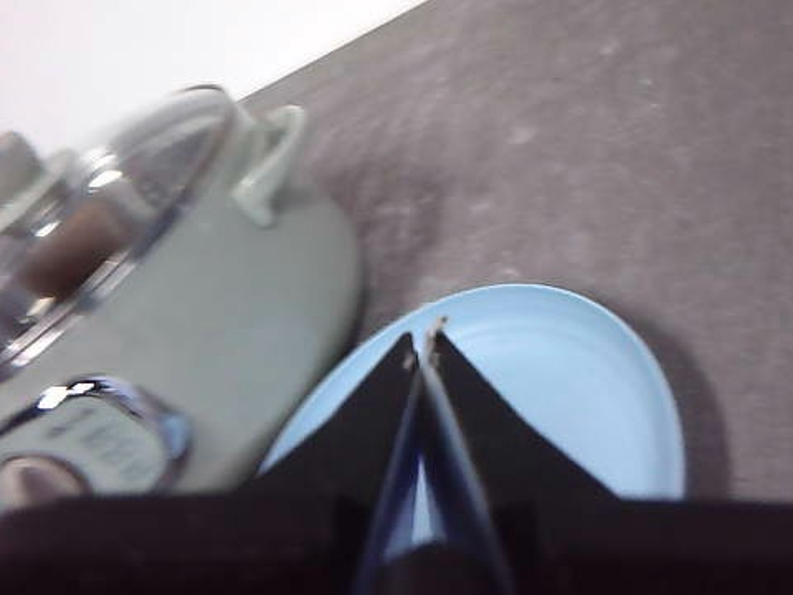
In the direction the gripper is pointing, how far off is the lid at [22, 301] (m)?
0.289

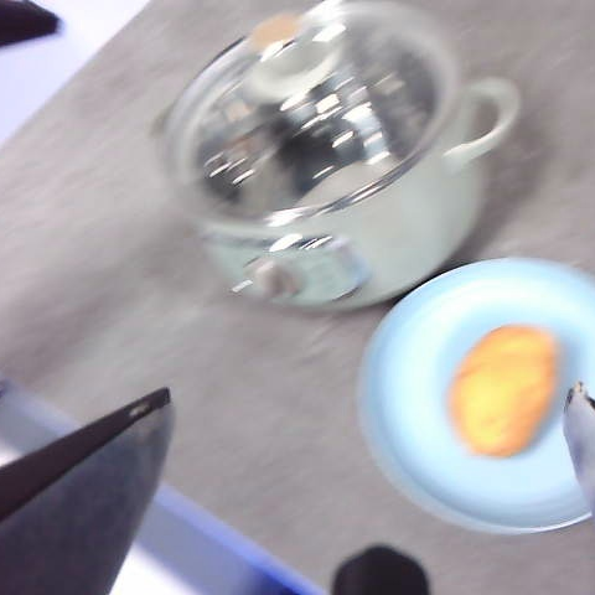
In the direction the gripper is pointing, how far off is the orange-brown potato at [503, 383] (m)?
0.188

